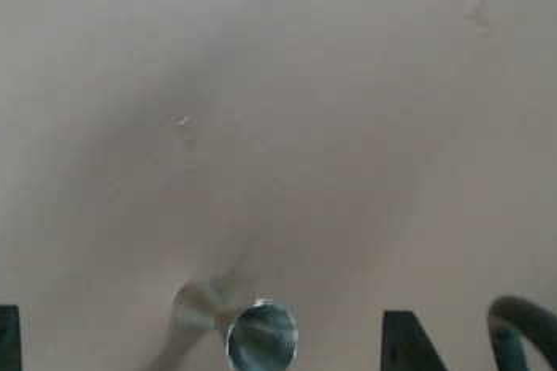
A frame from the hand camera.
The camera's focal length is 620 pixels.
To land the fingertips on the metal jigger at [261, 343], translate the gripper 2.3 cm to the right, 10.6 cm down and 21.5 cm forward.
